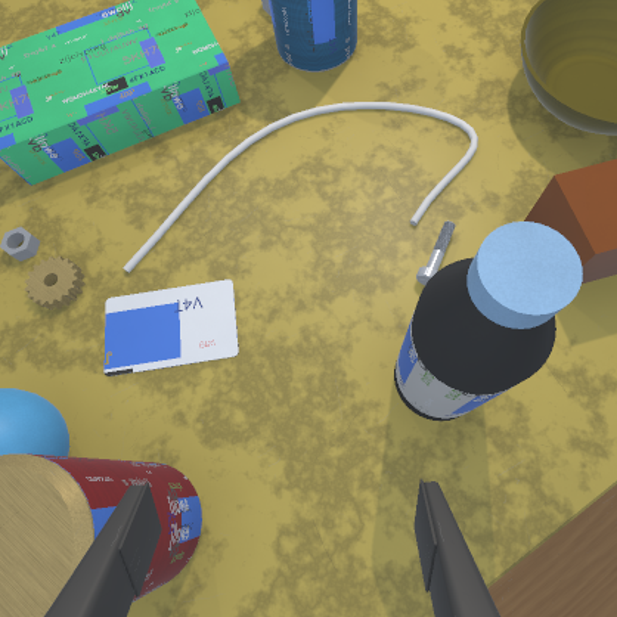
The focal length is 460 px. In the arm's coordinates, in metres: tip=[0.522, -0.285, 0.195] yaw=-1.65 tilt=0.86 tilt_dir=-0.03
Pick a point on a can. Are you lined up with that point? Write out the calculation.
Can: pixel (19, 549)
Spot straight below the gripper: (327, 487)
Error right in the picture ≈ -0.092 m
Error up in the picture ≈ -0.015 m
Picture right, in the arm's axes = (cos(yaw), sin(yaw)) = (cos(-1.65), sin(-1.65)) = (-0.079, -0.997)
Picture up, in the arm's axes = (-sin(yaw), cos(yaw)) = (0.997, -0.079)
Move = error right × picture right + error up × picture up = -0.092 × (-0.079, -0.997) + (-0.015) × (0.997, -0.079) = (-0.008, 0.093) m
New position = tip + move = (0.522, -0.285) + (-0.008, 0.093) = (0.514, -0.192) m
Distance to move = √((-0.008)² + 0.093²) = 0.093 m
Lined up (within 0.02 m)? 0.093 ≥ 0.02, so no
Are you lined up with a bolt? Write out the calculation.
Bolt: pixel (436, 254)
Spot straight below the gripper: (327, 487)
Error right in the picture ≈ 0.071 m
Error up in the picture ≈ 0.141 m
Picture right, in the arm's axes = (cos(yaw), sin(yaw)) = (cos(-1.65), sin(-1.65)) = (-0.079, -0.997)
Picture up, in the arm's axes = (-sin(yaw), cos(yaw)) = (0.997, -0.079)
Move = error right × picture right + error up × picture up = 0.071 × (-0.079, -0.997) + 0.141 × (0.997, -0.079) = (0.135, -0.082) m
New position = tip + move = (0.522, -0.285) + (0.135, -0.082) = (0.657, -0.367) m
Distance to move = √(0.135² + (-0.082)²) = 0.158 m
Lined up (within 0.02 m)? 0.158 ≥ 0.02, so no
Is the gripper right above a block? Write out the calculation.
Block: pixel (608, 214)
Spot straight below the gripper: (327, 487)
Error right in the picture ≈ 0.160 m
Error up in the picture ≈ 0.142 m
Picture right, in the arm's axes = (cos(yaw), sin(yaw)) = (cos(-1.65), sin(-1.65)) = (-0.079, -0.997)
Picture up, in the arm's axes = (-sin(yaw), cos(yaw)) = (0.997, -0.079)
Move = error right × picture right + error up × picture up = 0.160 × (-0.079, -0.997) + 0.142 × (0.997, -0.079) = (0.129, -0.171) m
New position = tip + move = (0.522, -0.285) + (0.129, -0.171) = (0.651, -0.456) m
Distance to move = √(0.129² + (-0.171)²) = 0.214 m
Lined up (within 0.02 m)? 0.214 ≥ 0.02, so no
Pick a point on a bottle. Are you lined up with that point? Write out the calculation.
Bottle: pixel (483, 334)
Spot straight below the gripper: (327, 487)
Error right in the picture ≈ 0.059 m
Error up in the picture ≈ 0.050 m
Picture right, in the arm's axes = (cos(yaw), sin(yaw)) = (cos(-1.65), sin(-1.65)) = (-0.079, -0.997)
Picture up, in the arm's axes = (-sin(yaw), cos(yaw)) = (0.997, -0.079)
Move = error right × picture right + error up × picture up = 0.059 × (-0.079, -0.997) + 0.050 × (0.997, -0.079) = (0.045, -0.063) m
New position = tip + move = (0.522, -0.285) + (0.045, -0.063) = (0.567, -0.348) m
Distance to move = √(0.045² + (-0.063)²) = 0.077 m
Lined up (within 0.02 m)? 0.077 ≥ 0.02, so no
